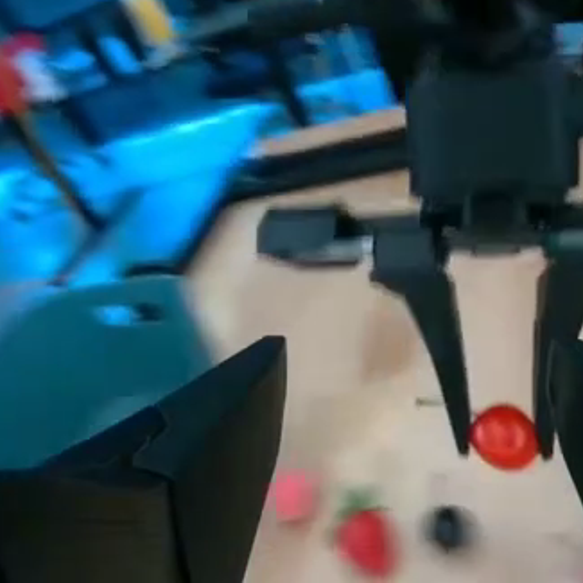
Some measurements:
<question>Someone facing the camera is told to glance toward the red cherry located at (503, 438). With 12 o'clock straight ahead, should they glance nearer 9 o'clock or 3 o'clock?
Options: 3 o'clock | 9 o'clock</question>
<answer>9 o'clock</answer>
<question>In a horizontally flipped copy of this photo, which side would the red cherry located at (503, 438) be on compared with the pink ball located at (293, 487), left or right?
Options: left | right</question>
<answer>left</answer>
